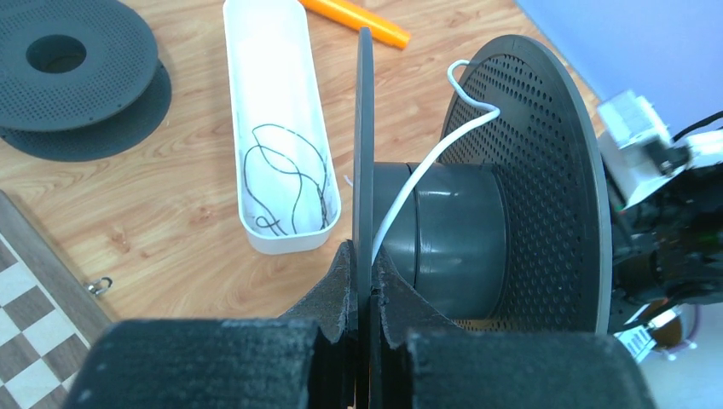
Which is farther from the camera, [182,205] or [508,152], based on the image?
[182,205]

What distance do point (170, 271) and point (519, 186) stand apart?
0.383 meters

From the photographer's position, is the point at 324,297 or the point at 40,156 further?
the point at 40,156

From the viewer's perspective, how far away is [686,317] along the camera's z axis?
20.61 inches

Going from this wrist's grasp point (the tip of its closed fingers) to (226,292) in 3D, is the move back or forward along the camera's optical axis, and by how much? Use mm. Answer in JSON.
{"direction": "forward", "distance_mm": 257}

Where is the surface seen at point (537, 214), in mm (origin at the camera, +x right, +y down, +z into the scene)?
(64, 2, 140)

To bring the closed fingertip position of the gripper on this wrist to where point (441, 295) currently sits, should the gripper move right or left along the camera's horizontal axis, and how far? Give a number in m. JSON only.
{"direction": "right", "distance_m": 0.032}

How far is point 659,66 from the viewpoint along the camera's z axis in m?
0.646

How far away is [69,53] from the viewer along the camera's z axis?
0.427m

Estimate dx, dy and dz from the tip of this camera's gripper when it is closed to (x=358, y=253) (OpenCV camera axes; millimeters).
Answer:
(-1, -5, -50)

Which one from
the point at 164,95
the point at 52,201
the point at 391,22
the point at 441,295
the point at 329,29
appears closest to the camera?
the point at 441,295

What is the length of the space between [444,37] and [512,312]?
60.7 centimetres

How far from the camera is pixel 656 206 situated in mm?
312

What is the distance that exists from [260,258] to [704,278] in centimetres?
48.0

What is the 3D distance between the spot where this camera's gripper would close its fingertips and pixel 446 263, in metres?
0.035

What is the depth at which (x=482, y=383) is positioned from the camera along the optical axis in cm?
3.2

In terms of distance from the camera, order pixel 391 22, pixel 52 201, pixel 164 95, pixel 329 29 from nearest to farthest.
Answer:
pixel 52 201, pixel 164 95, pixel 329 29, pixel 391 22

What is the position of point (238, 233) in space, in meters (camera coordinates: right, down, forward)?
(-0.153, 0.029, 0.434)

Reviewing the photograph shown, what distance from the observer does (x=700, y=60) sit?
0.598 meters

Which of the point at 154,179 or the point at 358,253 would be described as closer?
the point at 358,253

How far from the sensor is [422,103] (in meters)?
0.572

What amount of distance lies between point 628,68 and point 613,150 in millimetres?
575

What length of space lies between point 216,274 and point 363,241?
361 millimetres

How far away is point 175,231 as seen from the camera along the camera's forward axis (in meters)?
0.419

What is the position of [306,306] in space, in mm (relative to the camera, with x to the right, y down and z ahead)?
(-14, 23, 86)

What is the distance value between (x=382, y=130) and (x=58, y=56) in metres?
0.402

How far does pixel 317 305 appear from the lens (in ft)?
0.282
